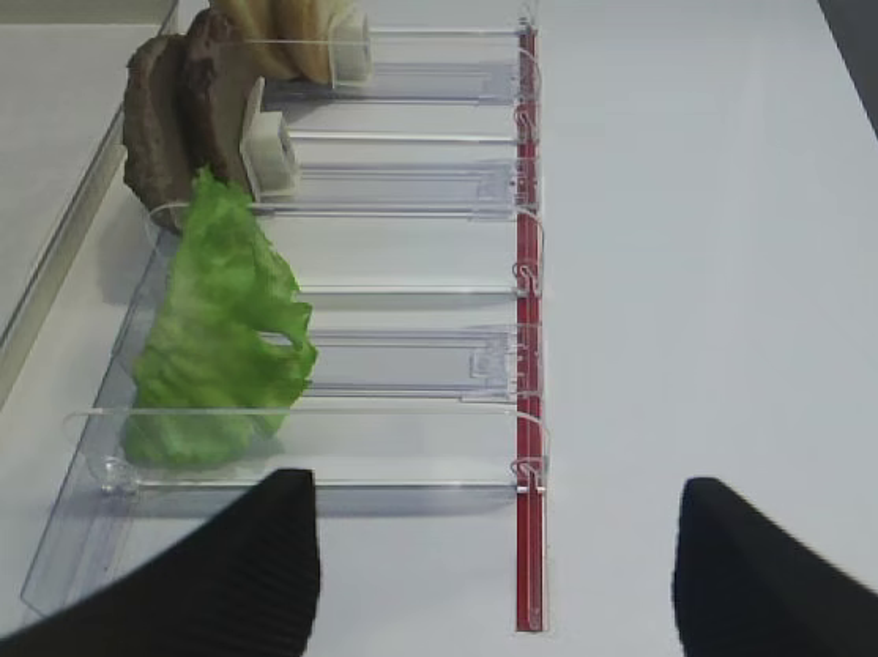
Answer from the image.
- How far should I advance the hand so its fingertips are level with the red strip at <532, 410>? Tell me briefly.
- Looks like 199 millimeters.
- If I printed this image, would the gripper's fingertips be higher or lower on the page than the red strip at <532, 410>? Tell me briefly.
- The gripper's fingertips are lower in the image.
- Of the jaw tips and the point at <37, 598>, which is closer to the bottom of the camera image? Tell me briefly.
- The point at <37, 598> is closer to the bottom edge than the jaw tips.
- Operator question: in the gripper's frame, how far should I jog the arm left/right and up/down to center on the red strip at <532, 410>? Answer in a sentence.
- Shift 12 millimeters right and 78 millimeters down.
